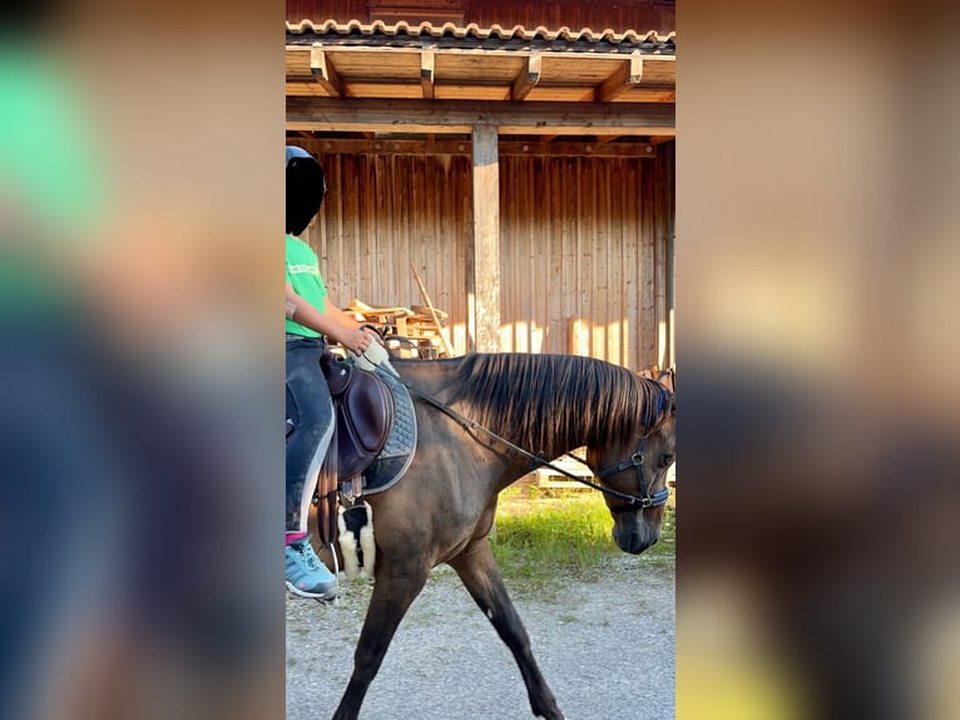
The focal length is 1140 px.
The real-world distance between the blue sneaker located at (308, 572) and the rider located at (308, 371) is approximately 0.64 m.
